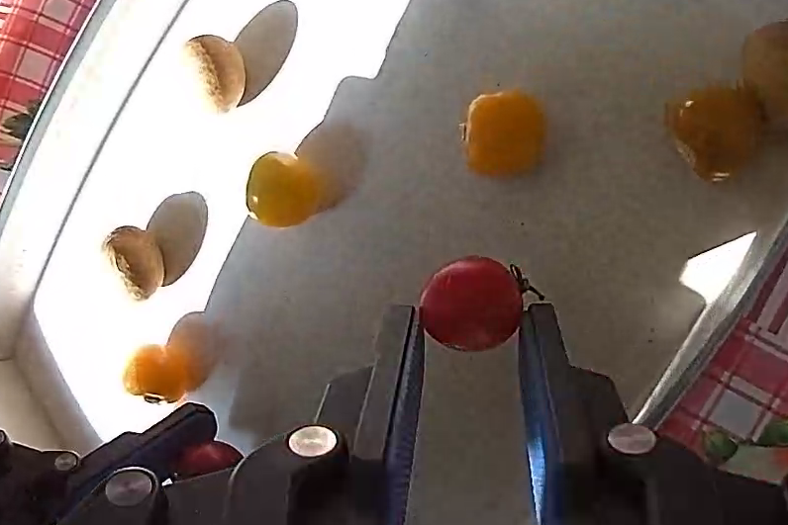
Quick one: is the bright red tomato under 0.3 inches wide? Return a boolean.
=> false
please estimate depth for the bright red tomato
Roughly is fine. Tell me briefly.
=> Roughly 5 inches from the viewpoint.
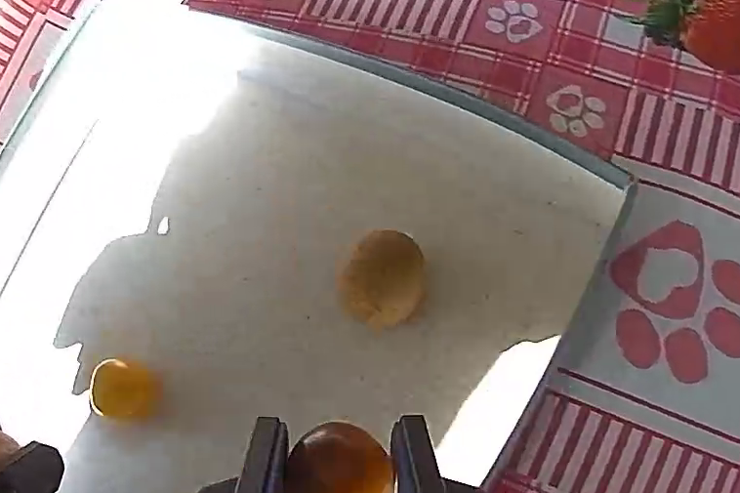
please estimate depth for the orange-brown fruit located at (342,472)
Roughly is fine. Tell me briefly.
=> Roughly 5 inches from the viewpoint.
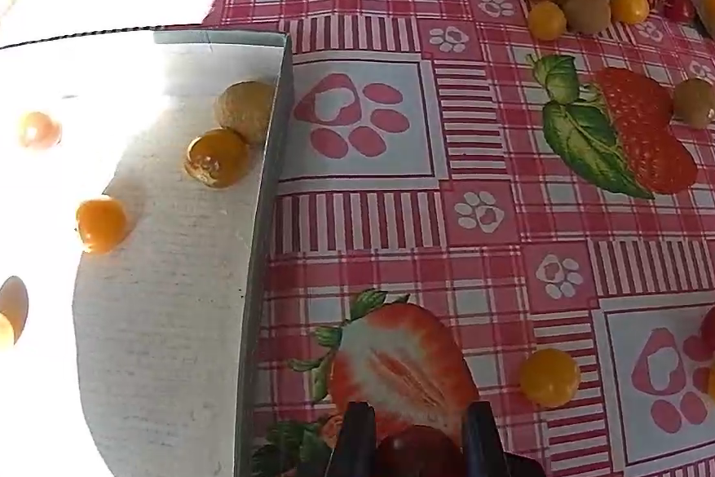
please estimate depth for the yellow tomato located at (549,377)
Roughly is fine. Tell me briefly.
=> Roughly 7 inches from the viewpoint.
